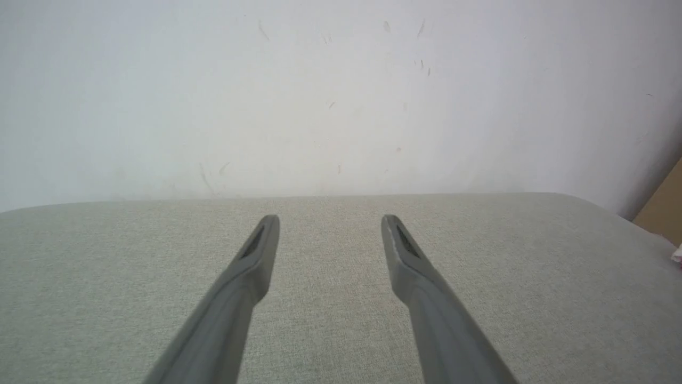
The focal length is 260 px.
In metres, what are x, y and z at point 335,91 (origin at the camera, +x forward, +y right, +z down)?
(0.467, -0.006, -0.166)

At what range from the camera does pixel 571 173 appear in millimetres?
696

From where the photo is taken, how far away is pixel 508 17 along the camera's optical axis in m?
0.46

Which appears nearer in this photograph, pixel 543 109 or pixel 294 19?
pixel 294 19

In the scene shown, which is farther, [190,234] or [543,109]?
[543,109]

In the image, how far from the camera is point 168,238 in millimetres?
291

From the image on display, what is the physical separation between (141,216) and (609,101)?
972mm

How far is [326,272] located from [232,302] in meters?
0.20

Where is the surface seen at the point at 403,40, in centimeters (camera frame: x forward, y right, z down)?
(44.4, 11.0, -24.7)

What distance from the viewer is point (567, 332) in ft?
0.71

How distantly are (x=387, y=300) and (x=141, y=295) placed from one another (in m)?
0.21

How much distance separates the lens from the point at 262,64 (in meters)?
0.42

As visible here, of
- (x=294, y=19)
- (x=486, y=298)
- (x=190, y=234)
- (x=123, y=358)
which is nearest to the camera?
(x=123, y=358)

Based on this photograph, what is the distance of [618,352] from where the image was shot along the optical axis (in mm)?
203

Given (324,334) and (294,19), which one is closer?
(324,334)

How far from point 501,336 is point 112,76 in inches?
23.28

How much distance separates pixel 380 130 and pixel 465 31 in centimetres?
22.6

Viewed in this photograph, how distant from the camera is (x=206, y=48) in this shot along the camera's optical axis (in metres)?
0.40

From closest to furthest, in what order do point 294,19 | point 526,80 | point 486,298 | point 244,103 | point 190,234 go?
point 486,298, point 190,234, point 294,19, point 244,103, point 526,80

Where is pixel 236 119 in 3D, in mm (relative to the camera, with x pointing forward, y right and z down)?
(461, -180, -114)

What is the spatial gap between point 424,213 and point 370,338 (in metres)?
0.22

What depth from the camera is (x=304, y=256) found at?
0.903 ft

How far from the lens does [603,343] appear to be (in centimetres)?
21.0
